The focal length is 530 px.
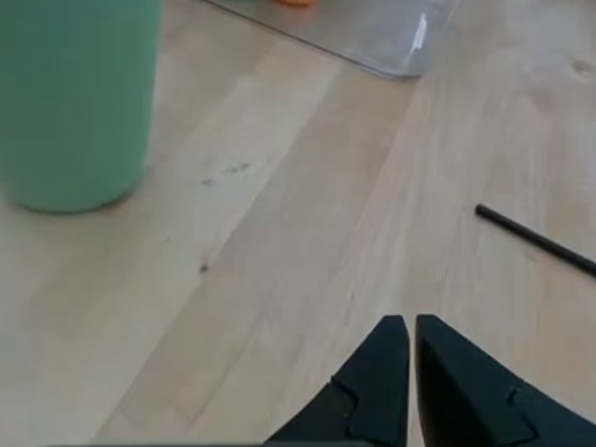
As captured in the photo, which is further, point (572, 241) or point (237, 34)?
point (237, 34)

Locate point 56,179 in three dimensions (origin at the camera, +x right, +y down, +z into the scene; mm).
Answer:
(-88, -16, 204)

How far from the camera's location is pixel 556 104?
357mm

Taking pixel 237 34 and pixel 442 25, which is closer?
pixel 237 34

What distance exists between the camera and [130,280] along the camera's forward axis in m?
0.206

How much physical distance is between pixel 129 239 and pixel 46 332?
0.048 m

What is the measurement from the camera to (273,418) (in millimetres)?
177

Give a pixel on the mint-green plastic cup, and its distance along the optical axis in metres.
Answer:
(39, 56), 0.164 metres

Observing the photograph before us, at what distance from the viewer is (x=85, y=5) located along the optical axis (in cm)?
15.9

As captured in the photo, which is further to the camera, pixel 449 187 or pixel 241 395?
pixel 449 187

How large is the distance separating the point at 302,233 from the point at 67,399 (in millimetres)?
111

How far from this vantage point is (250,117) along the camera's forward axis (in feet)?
0.942

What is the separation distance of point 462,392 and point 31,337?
0.161m

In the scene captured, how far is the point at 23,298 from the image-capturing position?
0.638ft

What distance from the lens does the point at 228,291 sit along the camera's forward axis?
0.685ft

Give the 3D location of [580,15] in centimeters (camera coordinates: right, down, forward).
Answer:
(27.3, -20.2, 48.6)

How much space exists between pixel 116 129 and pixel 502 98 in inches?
10.11

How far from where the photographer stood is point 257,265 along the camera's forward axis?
0.721 ft
